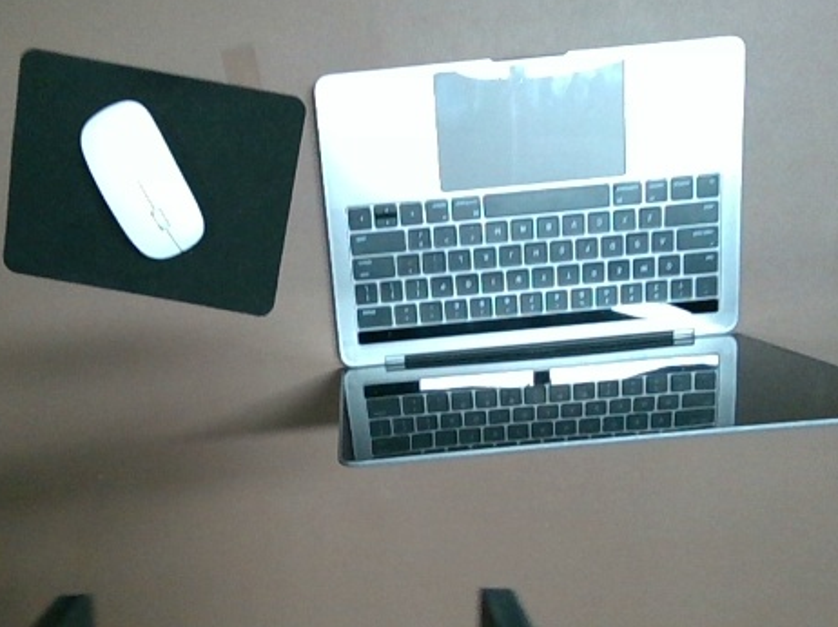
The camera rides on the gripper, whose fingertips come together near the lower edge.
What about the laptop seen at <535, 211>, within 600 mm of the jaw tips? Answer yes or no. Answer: Yes.
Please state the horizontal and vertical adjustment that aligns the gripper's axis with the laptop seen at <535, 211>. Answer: Right 157 mm and up 130 mm.
